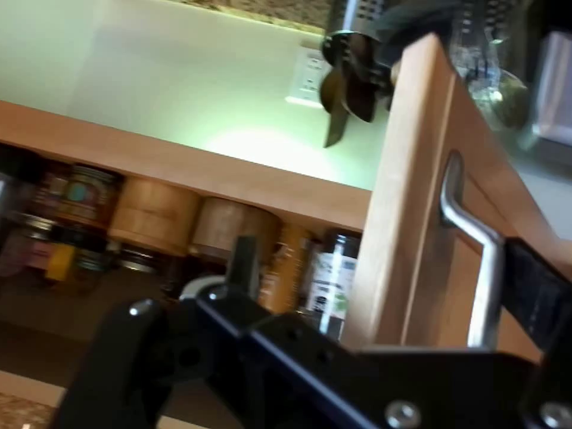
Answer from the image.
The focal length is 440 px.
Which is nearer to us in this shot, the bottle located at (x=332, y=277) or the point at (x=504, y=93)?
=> bottle located at (x=332, y=277)
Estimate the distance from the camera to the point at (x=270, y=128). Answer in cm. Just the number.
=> 79
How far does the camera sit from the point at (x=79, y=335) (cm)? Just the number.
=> 69
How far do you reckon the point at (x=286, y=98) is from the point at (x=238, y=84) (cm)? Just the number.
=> 9
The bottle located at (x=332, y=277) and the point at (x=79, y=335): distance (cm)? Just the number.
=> 44
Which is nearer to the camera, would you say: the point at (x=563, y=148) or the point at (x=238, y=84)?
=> point at (x=563, y=148)
